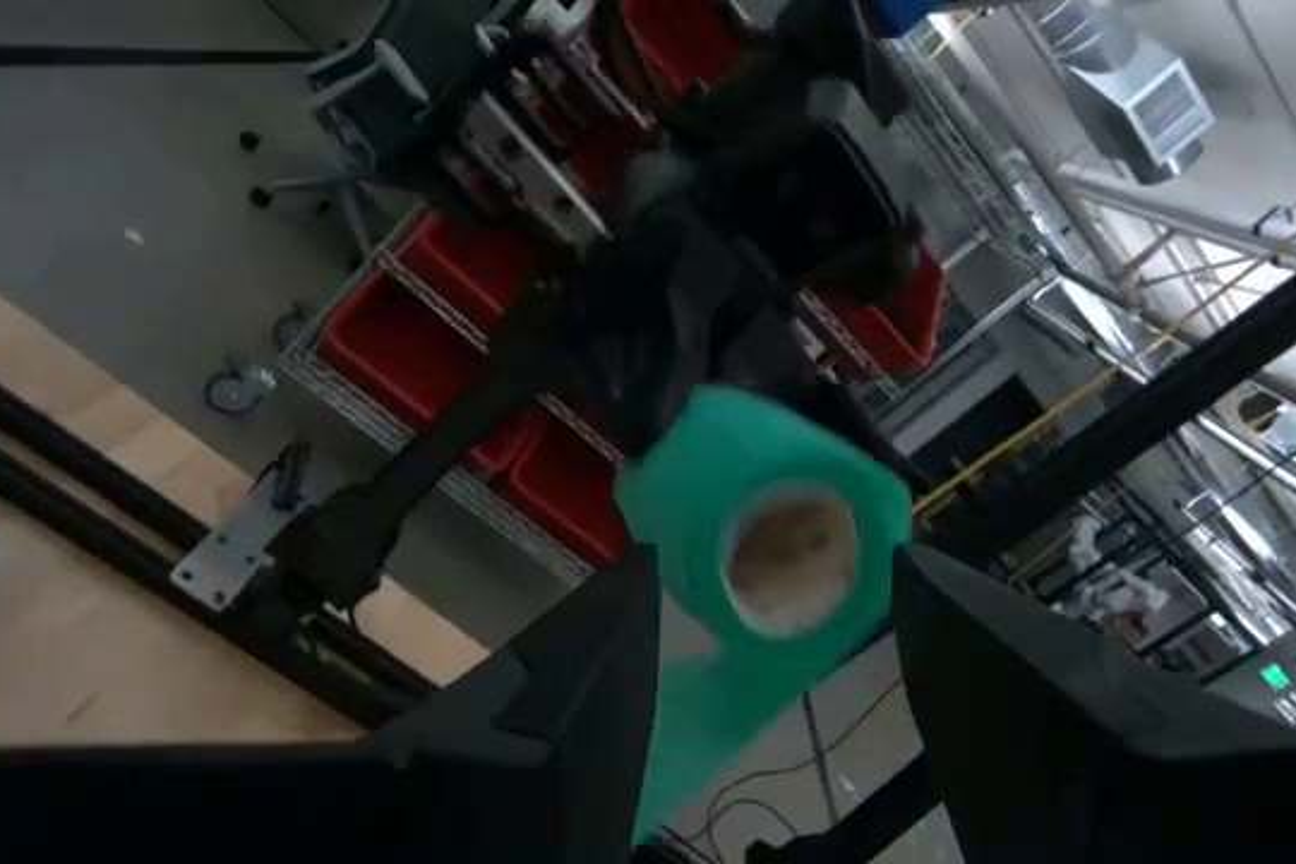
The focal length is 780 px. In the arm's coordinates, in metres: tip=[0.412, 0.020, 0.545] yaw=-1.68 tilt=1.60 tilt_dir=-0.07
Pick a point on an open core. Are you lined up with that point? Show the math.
Open core: pixel (786, 548)
Spot straight below the gripper: below the image
Offset right in the image ~ 0.021 m
Offset up in the image ~ 0.058 m
Image right, in the arm's axes = (cos(yaw), sin(yaw)) = (cos(-1.68), sin(-1.68)) = (-0.109, -0.994)
Image up, in the arm's axes = (-sin(yaw), cos(yaw)) = (0.994, -0.109)
Move = offset right * image right + offset up * image up = 0.021 * (-0.109, -0.994) + 0.058 * (0.994, -0.109) = (0.055, -0.027) m
New position = tip + move = (0.412, 0.020) + (0.055, -0.027) = (0.467, -0.007) m
Length of the move = sqrt(0.055**2 + (-0.027)**2) = 0.061 m
Lined up (within 0.02 m)? 0.061 >= 0.02, so no
